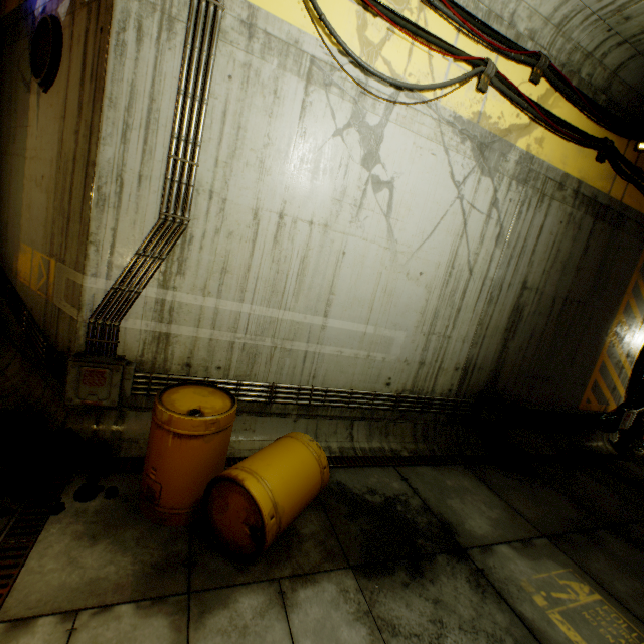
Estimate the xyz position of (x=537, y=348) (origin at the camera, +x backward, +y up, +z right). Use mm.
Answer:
(-6617, -548, 4436)

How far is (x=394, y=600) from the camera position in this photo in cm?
298

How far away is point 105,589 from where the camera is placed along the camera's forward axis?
2504 millimetres

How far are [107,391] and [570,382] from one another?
8.89 m

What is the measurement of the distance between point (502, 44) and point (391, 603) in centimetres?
706

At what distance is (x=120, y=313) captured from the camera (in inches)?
151

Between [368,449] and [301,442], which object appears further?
[368,449]

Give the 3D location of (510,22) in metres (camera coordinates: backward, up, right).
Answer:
(-4.63, 4.30, 2.71)

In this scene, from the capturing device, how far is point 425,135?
462 cm

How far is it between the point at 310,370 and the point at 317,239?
195 cm

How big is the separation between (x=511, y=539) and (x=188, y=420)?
4.29m

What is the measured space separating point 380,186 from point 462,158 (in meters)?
1.47

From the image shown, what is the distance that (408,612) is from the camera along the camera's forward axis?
2896 mm

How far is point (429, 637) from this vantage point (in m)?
2.73

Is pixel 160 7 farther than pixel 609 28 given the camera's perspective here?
No

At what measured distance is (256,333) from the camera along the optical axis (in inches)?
177

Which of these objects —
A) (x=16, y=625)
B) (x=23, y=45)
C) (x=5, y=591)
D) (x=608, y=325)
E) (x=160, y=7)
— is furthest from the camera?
(x=608, y=325)

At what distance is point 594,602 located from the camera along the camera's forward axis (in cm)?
349

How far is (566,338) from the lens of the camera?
6.85 metres

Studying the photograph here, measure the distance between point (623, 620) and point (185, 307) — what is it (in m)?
5.93

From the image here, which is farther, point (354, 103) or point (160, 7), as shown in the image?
point (354, 103)

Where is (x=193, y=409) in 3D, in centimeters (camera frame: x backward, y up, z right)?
(-308, -83, -123)

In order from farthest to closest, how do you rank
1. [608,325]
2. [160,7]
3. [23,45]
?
1. [608,325]
2. [23,45]
3. [160,7]
